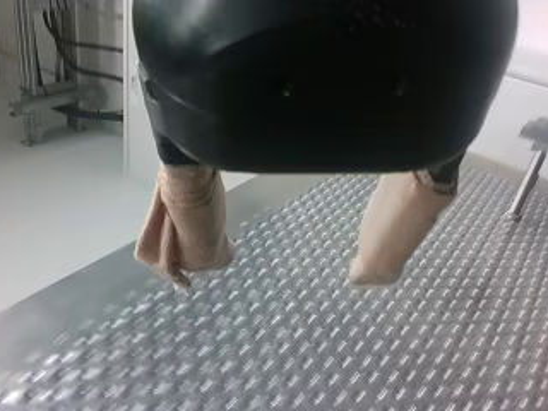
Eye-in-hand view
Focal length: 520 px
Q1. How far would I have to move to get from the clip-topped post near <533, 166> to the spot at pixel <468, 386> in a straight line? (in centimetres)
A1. About 29.6 centimetres.

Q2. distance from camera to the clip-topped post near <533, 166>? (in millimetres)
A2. About 561 millimetres.

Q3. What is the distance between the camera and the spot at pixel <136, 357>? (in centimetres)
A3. About 33.4 centimetres.

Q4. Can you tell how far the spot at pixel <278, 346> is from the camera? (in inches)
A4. About 14.3 inches.

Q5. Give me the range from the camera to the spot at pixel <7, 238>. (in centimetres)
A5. About 153.2 centimetres.

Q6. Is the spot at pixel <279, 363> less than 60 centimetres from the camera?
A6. Yep.

